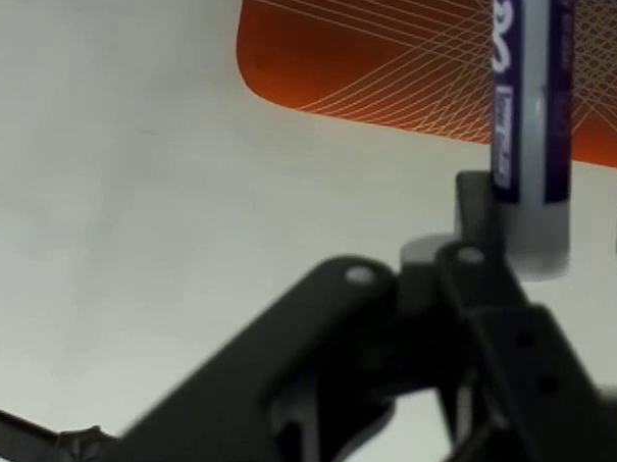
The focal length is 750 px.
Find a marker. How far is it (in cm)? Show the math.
Location: (534, 45)
Opposite edges: (493, 26), (572, 27)
Span in pixels = sqrt((572 - 493)^2 + (27 - 26)^2) = 79 px
Physical span ≈ 1.7 cm
Depth = focal length * physical span / span in pixels = 750 * 1.7 / 79 = 16.1 cm
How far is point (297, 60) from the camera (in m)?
1.028
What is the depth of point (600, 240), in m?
1.167
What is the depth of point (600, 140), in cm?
103.3
